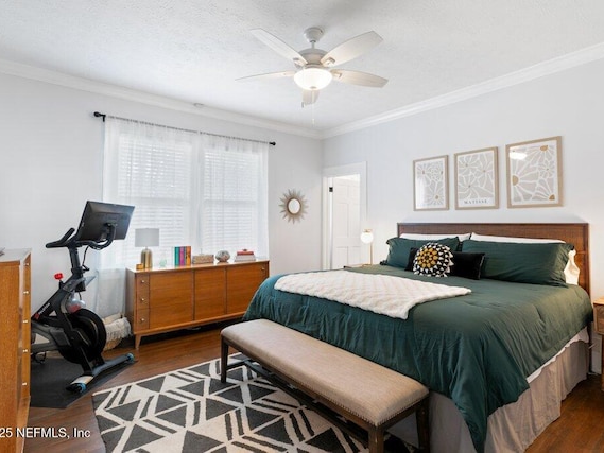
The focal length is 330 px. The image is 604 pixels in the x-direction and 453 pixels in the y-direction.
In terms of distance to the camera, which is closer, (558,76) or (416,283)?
(416,283)

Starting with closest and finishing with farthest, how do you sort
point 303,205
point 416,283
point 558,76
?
point 416,283
point 558,76
point 303,205

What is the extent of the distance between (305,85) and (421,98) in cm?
210

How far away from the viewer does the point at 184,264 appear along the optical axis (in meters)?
3.87

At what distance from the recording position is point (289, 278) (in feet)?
9.31

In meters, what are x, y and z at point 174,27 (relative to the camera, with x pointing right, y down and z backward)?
(-0.95, -1.49, -2.47)

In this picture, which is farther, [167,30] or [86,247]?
[86,247]

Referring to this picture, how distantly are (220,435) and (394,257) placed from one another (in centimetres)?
251

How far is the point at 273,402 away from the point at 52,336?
1905mm

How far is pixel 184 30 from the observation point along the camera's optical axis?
2514 millimetres

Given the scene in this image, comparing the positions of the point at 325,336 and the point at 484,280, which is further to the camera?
the point at 484,280

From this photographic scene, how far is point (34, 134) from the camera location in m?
3.26

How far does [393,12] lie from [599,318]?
2746mm

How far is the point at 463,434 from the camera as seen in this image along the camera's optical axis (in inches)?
62.6

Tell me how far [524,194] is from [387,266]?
156 centimetres

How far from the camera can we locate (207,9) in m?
2.26

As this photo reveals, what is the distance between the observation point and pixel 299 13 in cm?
229

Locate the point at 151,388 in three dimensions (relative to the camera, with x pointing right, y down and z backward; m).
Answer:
(-1.17, 1.27, -2.58)

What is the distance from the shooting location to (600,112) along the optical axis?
274 centimetres

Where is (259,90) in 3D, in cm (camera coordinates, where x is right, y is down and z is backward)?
(-47, -152, -366)

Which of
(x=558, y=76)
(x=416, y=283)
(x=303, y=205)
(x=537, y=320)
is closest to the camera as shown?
(x=537, y=320)

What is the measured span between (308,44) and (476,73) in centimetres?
176

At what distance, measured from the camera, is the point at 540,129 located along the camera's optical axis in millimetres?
3095
